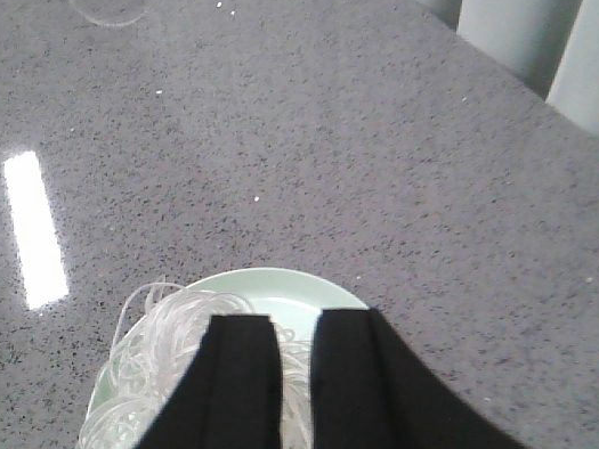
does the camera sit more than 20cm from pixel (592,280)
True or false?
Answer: true
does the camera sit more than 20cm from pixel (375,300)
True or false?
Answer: true
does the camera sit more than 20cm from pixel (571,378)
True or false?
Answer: true
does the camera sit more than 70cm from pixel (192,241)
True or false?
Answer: false
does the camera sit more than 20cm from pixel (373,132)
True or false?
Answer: true
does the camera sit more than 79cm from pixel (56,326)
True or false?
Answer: false
